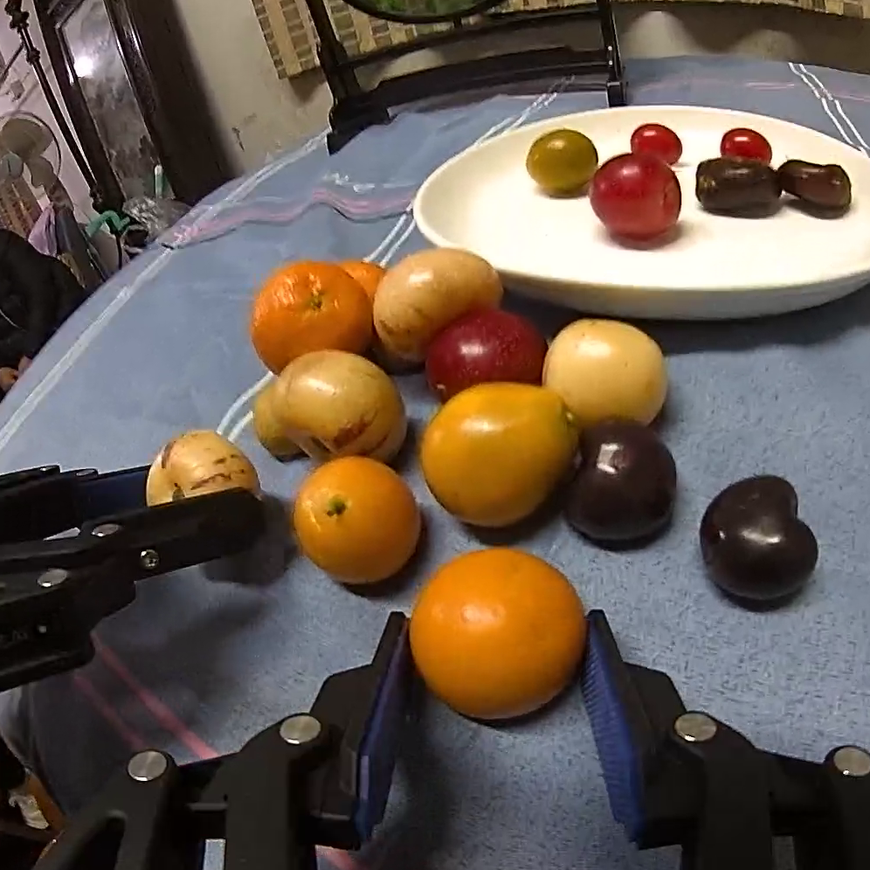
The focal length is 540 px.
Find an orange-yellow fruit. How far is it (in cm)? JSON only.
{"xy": [495, 620], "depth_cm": 10.2}
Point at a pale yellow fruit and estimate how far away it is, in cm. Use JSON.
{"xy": [606, 368], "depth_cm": 14.0}
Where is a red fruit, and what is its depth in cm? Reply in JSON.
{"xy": [636, 194], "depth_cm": 19.9}
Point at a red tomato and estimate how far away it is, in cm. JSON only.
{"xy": [655, 139], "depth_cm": 26.0}
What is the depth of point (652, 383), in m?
0.142
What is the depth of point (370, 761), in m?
0.072
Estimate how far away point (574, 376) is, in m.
0.143
